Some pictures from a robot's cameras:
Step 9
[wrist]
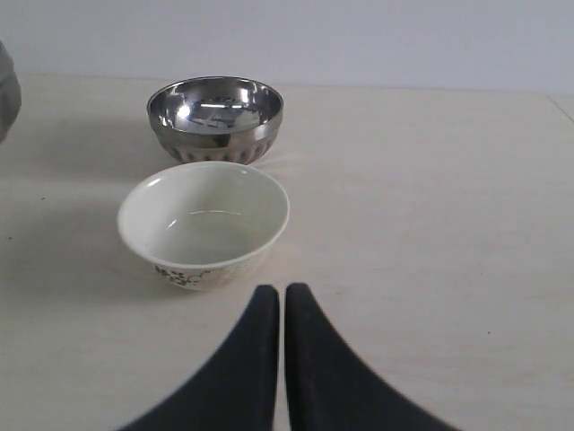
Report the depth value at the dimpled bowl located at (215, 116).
0.491 metres.

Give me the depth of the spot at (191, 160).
0.422 metres.

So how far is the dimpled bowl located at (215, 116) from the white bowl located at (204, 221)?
0.149 metres.

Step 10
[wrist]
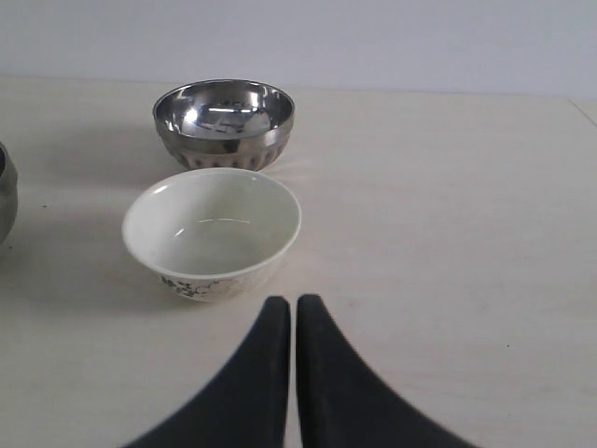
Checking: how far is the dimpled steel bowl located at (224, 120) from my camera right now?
0.491 metres.

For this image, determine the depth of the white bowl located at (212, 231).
0.392 metres.

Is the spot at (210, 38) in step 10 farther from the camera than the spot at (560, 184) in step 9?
Yep.

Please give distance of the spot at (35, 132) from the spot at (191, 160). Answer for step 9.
0.235 metres.

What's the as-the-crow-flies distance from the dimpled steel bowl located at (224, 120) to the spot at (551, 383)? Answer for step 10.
0.370 metres.

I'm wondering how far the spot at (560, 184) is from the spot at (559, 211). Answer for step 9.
0.053 metres.

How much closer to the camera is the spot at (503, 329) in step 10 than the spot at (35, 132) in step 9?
0.197 metres.

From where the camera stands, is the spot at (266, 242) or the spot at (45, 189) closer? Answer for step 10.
The spot at (266, 242).

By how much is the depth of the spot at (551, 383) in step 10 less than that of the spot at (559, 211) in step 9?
0.138 metres.

